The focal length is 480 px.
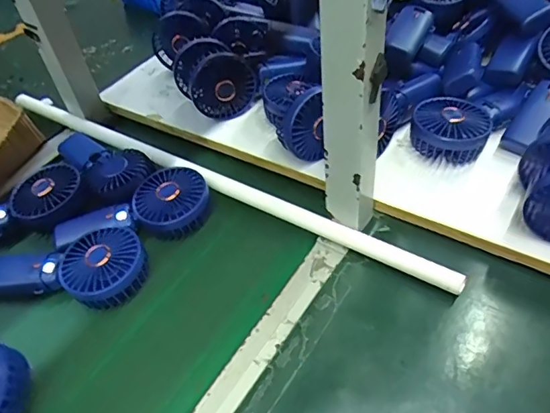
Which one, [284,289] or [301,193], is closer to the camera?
[284,289]

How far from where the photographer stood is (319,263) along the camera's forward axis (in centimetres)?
51.8

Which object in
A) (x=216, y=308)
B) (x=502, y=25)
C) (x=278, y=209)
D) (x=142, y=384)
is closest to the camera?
(x=142, y=384)

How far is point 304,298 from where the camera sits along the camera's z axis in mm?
492

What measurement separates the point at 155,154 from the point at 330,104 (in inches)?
11.37

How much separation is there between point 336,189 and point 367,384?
185mm

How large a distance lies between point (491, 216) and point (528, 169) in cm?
5.9

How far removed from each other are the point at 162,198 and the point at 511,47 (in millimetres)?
493

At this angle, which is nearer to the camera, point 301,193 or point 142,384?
point 142,384

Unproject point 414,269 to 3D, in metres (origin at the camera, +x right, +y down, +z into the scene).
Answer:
(0.138, 0.062, 0.478)

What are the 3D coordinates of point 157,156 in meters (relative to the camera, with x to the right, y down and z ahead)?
(-0.150, -0.064, 0.619)

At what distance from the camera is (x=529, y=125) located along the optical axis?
1.912 feet

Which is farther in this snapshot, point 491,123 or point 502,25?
point 502,25

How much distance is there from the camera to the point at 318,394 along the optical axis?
16.40 inches

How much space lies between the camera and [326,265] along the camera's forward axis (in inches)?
20.29

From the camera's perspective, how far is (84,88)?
0.68m

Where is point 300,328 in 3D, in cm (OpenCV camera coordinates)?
(2.4, 11.6, 45.9)

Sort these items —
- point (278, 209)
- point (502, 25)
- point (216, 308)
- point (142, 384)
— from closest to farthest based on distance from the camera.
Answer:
1. point (142, 384)
2. point (216, 308)
3. point (278, 209)
4. point (502, 25)

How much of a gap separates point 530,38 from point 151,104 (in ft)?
1.69

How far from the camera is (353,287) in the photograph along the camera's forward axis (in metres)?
0.48

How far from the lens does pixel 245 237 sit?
53.8cm

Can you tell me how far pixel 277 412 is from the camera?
409 mm

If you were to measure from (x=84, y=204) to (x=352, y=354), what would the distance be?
348mm
